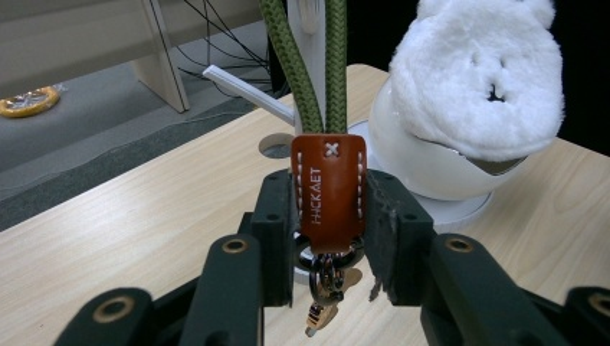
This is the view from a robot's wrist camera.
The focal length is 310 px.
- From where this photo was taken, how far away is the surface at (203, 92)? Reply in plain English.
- About 172.2 cm.
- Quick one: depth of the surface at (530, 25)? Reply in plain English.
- That's 23.9 cm.
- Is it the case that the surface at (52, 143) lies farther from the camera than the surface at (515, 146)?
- yes
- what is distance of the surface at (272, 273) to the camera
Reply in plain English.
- It's 7.5 cm away.
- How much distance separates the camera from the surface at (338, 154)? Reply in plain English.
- It's about 9.1 cm away.
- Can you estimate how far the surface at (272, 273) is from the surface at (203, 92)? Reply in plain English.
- 179.8 cm or so.
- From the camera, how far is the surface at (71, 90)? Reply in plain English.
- The surface at (71, 90) sits about 179.0 cm away.
